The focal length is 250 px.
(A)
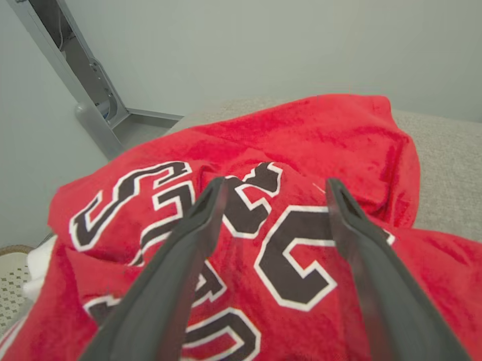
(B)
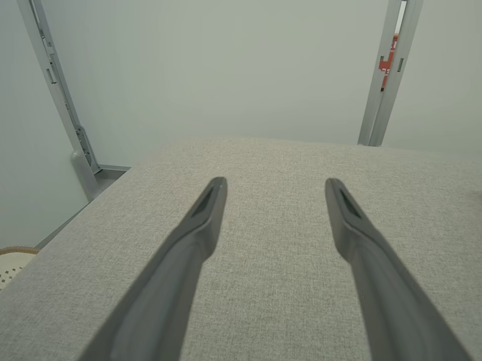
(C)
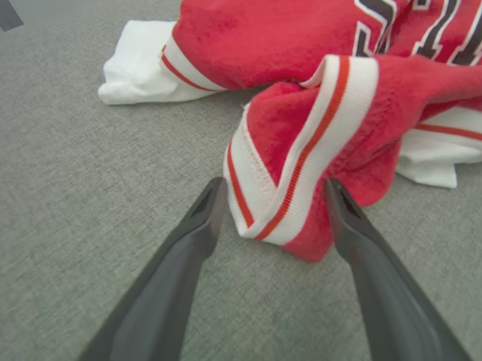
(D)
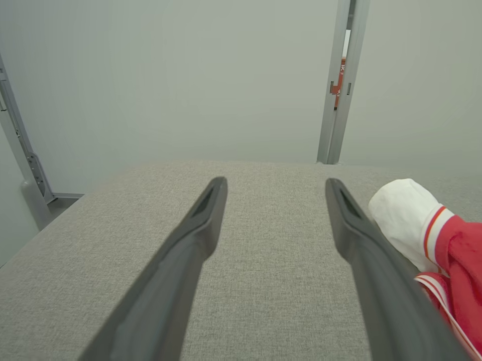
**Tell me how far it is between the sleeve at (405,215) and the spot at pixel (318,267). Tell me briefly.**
Approximately 10.5 cm.

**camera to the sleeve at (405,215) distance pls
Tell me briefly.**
23.2 cm or so.

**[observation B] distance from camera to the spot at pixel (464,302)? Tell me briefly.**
I'd say 18.5 cm.

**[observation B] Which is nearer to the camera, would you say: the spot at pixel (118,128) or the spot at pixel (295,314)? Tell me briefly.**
The spot at pixel (295,314) is the nearer one.

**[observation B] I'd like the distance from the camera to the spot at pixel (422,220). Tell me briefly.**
Maybe 26.0 cm.

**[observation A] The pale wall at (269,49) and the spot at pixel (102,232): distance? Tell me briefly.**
Roughly 47.3 cm.

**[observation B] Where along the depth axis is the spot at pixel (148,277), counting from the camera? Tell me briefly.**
About 6.7 cm from the camera.

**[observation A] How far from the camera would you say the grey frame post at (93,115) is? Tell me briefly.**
It's 53.2 cm away.

